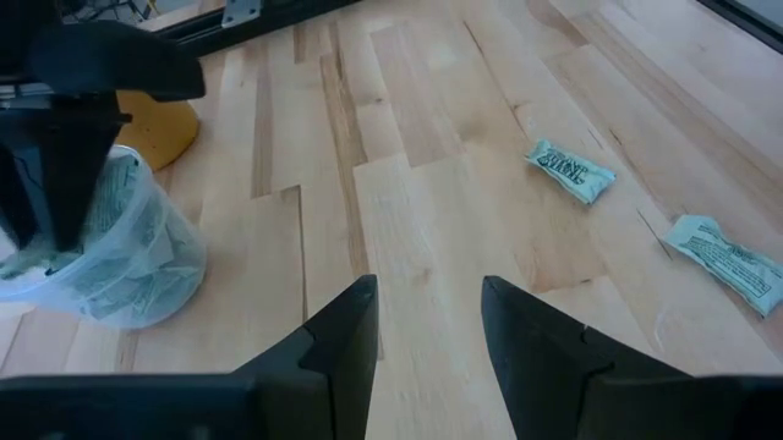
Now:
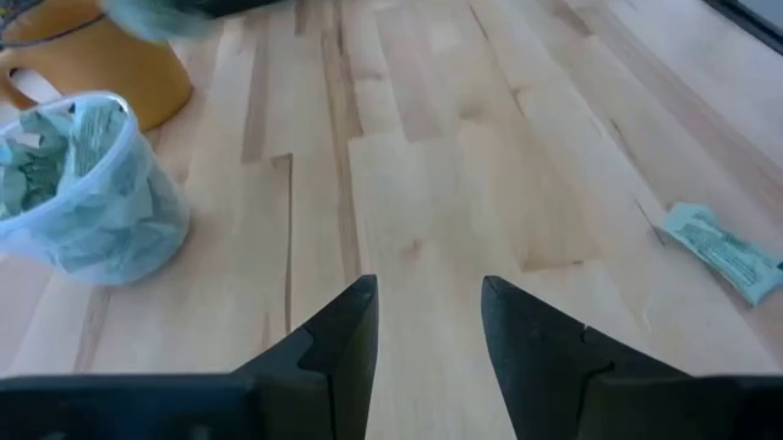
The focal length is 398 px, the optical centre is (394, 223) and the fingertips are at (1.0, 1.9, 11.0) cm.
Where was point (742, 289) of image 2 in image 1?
[752, 301]
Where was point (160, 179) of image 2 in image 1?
[177, 223]
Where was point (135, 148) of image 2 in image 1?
[151, 198]
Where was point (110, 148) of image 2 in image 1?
[129, 201]
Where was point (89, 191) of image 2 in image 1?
[113, 245]
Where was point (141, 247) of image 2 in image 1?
[163, 290]
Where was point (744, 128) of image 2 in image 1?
[745, 133]
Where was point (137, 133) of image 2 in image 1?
[152, 183]
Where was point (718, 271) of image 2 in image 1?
[727, 284]
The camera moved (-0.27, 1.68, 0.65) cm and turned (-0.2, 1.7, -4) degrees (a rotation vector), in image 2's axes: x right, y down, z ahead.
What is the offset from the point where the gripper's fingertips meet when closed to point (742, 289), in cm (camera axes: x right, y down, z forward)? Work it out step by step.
In image 1: (752, 301)
Lens distortion: small
Without the rotation = (752, 301) rotated by (0.2, -1.7, 4) degrees = (725, 321)
Shift in y = 321 − 289 = 32 px
Pixels from centre = 321 − 223 = 98 px
Depth = (focal length × move down − pixels from centre × move ahead) / shift = (398 × 1.68 − 98 × 0.65) / 32 = (668.64 − 63.7) / 32 = 604.94 / 32 = 18.9 cm
Right of the camera ≈ 16.8 cm
Down from the camera ≈ 3.2 cm
Offset = (right, down, depth) − fingertips = (16.8, 3.2, 18.9) − (1.0, 1.9, 11.0) = (15.8, 1.3, 7.9) cm
Is that point where the fingertips would close? no
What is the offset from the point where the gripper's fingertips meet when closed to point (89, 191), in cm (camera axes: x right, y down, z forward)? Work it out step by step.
In image 1: (113, 245)
Lens distortion: small
Without the rotation = (113, 245) rotated by (0.2, -1.7, 4) degrees = (94, 224)
Shift in y = 224 − 191 = 33 px
Pixels from centre = 224 − 223 = 1 px
Depth = (focal length × move down − pixels from centre × move ahead) / shift = (398 × 1.68 − 1 × 0.65) / 33 = (668.64 − 0.65) / 33 = 667.99 / 33 = 20.2 cm
Right of the camera ≈ -15.7 cm
Down from the camera ≈ -1.7 cm
Offset = (right, down, depth) − fingertips = (-15.7, -1.7, 20.2) − (1.0, 1.9, 11.0) = (-16.7, -3.6, 9.2) cm
Is that point where the fingertips would close? no
